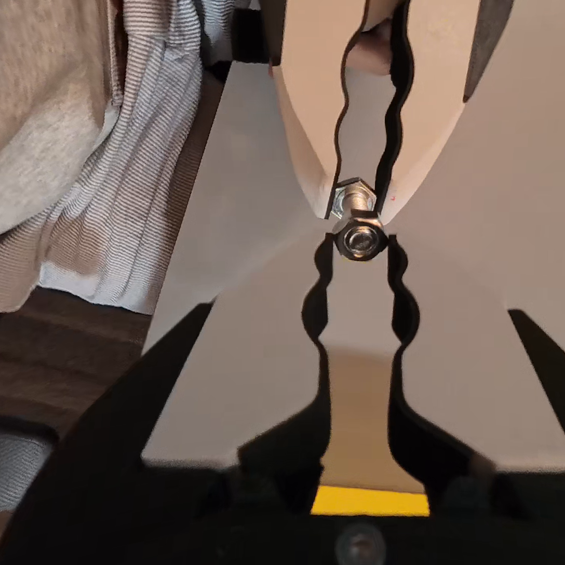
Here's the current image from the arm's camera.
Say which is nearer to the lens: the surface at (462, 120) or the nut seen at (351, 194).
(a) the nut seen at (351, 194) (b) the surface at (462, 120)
(a) the nut seen at (351, 194)

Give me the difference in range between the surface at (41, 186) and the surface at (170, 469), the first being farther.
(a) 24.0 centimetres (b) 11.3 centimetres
(a) 24.0 centimetres

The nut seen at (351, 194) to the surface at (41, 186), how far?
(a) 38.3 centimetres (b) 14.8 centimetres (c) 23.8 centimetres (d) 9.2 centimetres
(c) 23.8 centimetres

